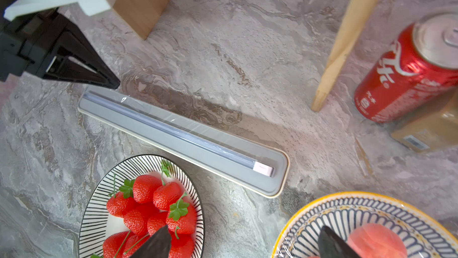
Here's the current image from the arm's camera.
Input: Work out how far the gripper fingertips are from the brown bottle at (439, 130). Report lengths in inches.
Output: 8.5 inches
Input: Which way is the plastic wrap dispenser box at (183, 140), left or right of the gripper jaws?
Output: left
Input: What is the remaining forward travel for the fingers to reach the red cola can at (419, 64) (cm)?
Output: 9.2 centimeters
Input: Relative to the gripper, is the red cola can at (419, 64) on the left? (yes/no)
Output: no
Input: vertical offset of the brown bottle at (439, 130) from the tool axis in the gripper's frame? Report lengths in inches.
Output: 0.8 inches up
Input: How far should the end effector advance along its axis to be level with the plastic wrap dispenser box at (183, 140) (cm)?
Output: 13.9 centimeters
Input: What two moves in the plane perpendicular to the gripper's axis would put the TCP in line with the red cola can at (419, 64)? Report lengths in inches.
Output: 5.8 inches to the right, then 3.0 inches up
